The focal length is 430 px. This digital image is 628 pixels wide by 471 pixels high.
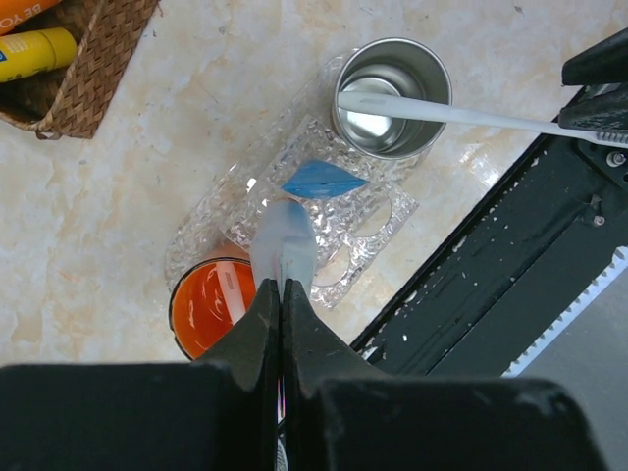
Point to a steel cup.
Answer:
(391, 88)

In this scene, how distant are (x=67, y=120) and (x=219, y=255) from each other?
0.154 m

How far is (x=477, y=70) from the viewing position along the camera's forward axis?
0.367 m

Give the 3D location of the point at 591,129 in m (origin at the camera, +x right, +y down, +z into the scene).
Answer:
(0.090, -0.035, 0.143)

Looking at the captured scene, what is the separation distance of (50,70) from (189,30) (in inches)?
4.58

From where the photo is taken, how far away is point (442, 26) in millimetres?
360

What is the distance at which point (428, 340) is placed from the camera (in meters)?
0.401

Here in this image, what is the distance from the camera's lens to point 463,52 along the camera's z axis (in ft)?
1.196

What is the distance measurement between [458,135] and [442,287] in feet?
0.444

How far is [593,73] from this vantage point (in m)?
0.143

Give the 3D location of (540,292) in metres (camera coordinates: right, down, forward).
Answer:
(0.203, 0.052, 0.396)

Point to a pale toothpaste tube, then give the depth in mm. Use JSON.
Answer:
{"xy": [287, 246], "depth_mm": 158}

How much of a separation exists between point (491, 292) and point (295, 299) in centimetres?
32.4

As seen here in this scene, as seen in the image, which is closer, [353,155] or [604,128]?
[604,128]

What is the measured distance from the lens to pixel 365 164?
29.1 centimetres

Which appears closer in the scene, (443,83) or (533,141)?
(443,83)

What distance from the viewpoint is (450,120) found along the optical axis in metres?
0.278

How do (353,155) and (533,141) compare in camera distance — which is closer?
(353,155)

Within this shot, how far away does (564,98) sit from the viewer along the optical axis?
0.376 m

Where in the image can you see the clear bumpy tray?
(351, 221)
